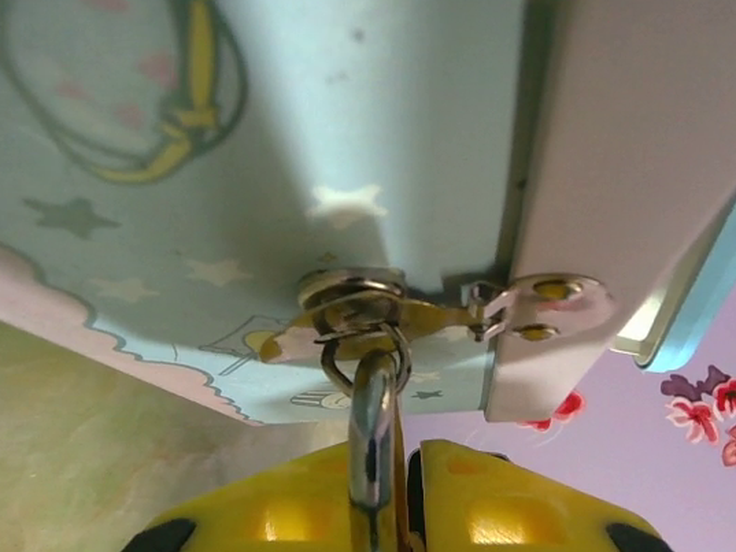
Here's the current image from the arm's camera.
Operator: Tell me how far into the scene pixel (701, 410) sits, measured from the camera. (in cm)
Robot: Somewhere near 57.9cm.
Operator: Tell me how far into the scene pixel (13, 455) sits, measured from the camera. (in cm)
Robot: Somewhere near 10.7cm.
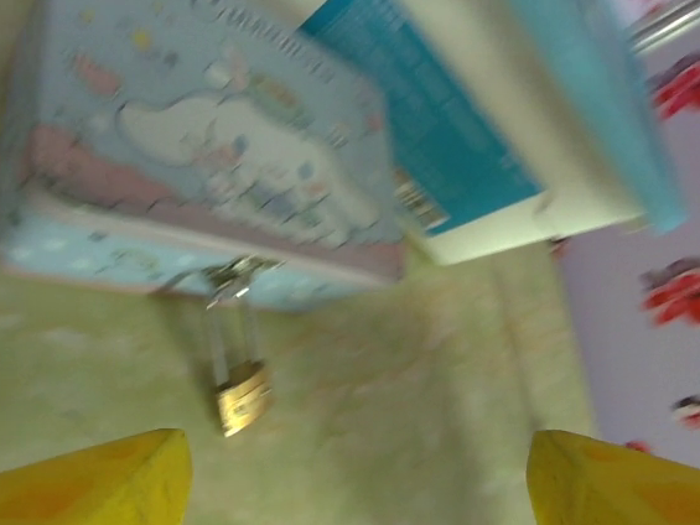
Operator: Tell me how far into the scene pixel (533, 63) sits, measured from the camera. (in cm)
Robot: Somewhere near 25.1cm.
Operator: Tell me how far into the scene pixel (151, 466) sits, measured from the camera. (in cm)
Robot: Somewhere near 7.7cm.
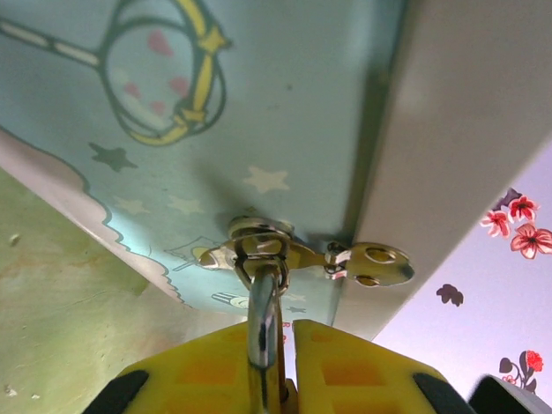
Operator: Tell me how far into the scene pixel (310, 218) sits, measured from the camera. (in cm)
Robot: Somewhere near 7.0cm.
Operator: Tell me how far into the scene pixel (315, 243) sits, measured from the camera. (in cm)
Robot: Somewhere near 7.8cm.
